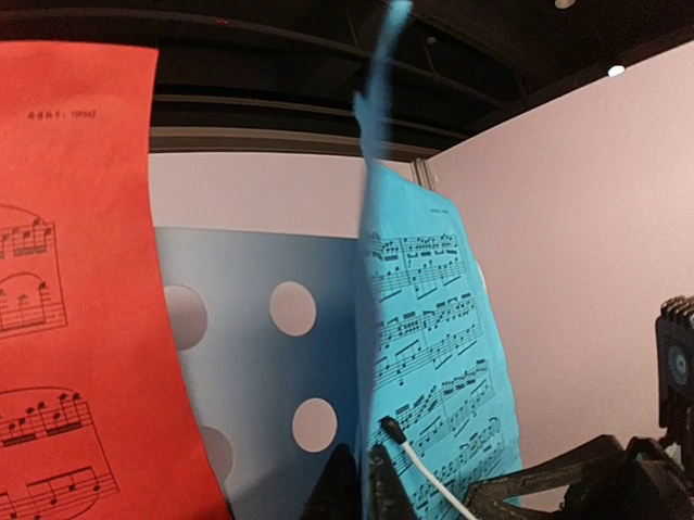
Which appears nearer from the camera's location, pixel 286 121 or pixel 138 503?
pixel 138 503

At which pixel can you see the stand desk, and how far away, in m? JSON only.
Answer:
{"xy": [249, 357], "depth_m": 0.108}

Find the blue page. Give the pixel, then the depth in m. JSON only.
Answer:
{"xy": [433, 357], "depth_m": 0.177}

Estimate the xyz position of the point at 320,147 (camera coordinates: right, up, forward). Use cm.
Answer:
(-21.2, 91.0, 285.5)

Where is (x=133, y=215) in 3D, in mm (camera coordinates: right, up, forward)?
(-59, 13, 89)

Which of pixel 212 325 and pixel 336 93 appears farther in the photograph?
pixel 336 93

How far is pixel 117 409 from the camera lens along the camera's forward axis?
7.7cm

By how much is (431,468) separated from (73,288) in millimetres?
165

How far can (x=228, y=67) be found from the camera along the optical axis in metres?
2.228

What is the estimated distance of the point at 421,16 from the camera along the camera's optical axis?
202.8cm

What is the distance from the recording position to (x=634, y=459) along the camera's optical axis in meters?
0.113

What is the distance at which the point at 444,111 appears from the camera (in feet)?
10.813

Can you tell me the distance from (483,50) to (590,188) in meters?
2.506

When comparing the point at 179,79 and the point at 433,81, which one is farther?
the point at 433,81

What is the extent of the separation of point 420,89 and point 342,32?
3.914ft

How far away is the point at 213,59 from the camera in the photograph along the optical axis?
215.9 centimetres

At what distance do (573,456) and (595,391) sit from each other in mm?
555

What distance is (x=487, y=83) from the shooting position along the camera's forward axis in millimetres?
2992

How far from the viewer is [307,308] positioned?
13.0cm
